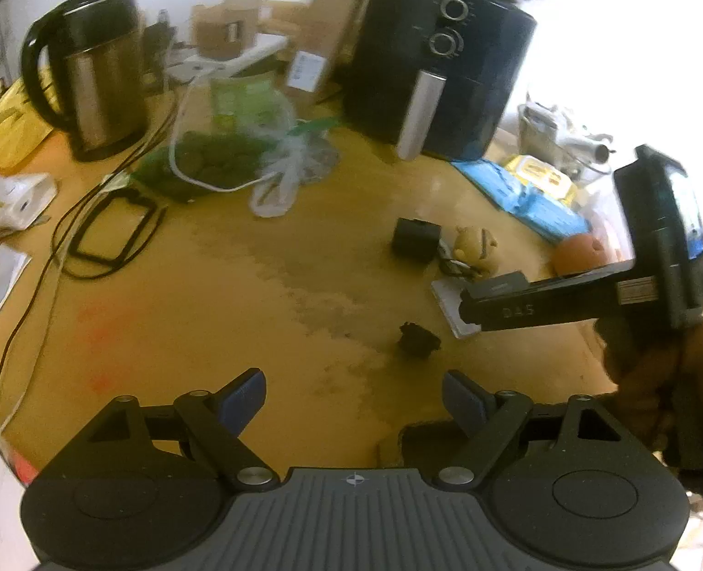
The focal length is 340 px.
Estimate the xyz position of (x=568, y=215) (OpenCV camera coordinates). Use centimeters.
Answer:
(32.7, -10.8, 43.2)

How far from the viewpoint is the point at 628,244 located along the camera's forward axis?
1.194 feet

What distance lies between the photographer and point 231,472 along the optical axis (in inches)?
2.37

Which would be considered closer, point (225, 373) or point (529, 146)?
point (225, 373)

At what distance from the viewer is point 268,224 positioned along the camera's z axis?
0.36 m

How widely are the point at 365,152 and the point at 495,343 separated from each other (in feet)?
1.07

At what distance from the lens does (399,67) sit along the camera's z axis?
0.39 m

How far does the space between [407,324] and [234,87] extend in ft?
1.23

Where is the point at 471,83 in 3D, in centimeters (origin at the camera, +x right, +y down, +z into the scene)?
(16.4, -28.1, 39.1)

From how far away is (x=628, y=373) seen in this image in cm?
16.0

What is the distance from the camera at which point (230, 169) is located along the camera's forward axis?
37.0 cm

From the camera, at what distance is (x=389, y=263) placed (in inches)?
14.20

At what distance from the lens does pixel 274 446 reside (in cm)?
23.6

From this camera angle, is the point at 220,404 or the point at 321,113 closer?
the point at 220,404

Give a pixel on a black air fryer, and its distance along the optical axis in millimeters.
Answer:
[440,69], 377 millimeters

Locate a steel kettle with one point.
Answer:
[92, 79]

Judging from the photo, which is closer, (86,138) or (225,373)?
(225,373)

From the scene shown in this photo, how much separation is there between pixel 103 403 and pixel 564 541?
31.3 centimetres

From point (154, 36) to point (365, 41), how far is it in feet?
1.50
